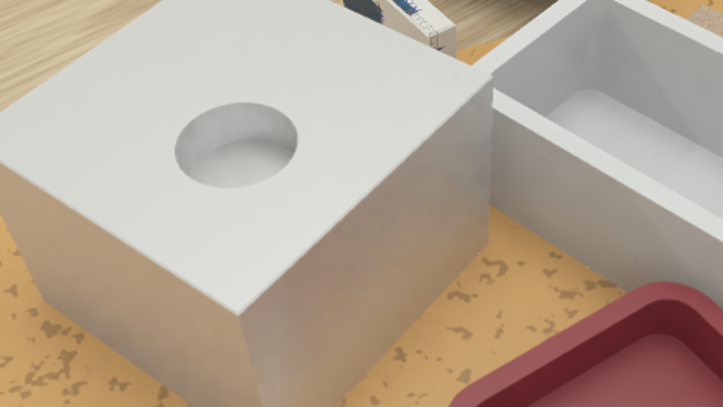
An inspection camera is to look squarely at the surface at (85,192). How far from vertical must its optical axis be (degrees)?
0
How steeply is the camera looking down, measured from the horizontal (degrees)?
47
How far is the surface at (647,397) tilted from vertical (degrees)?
90
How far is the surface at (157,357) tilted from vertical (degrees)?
0
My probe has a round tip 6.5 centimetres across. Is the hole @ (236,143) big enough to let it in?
No
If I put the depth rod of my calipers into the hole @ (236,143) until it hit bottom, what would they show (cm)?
1.3
